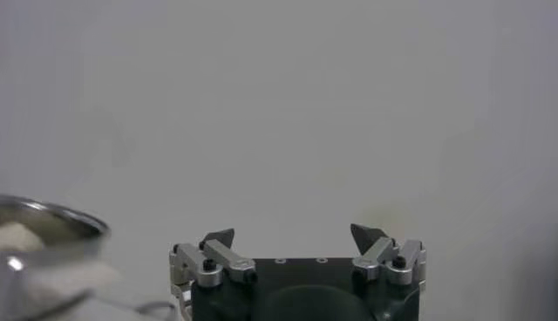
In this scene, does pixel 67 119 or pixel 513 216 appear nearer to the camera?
pixel 513 216

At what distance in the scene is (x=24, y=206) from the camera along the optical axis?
450 millimetres

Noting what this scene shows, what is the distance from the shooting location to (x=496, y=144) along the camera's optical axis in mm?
634

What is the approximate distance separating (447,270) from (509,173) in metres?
0.26

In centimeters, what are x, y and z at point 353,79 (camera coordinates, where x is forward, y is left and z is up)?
(66.8, -16.8, 20.0)

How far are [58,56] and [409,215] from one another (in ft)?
3.18

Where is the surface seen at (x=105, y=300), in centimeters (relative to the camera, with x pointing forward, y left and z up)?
(64.2, 39.8, -30.4)

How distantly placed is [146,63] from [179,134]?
21.4 centimetres

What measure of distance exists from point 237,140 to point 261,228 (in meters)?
0.21

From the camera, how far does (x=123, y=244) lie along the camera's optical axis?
26.47 inches

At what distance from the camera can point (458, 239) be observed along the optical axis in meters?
0.62

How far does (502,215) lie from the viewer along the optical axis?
0.62m

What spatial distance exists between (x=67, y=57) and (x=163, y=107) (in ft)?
1.03

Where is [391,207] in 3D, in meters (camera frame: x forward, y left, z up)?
(0.631, -0.243, -0.091)

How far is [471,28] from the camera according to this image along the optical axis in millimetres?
660

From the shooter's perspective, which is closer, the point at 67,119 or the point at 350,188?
the point at 350,188

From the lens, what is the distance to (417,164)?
638 millimetres

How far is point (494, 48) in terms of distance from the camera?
2.138 feet

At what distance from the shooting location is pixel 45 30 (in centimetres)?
76.5

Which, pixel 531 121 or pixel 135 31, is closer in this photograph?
pixel 531 121

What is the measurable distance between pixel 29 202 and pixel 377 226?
0.64 meters
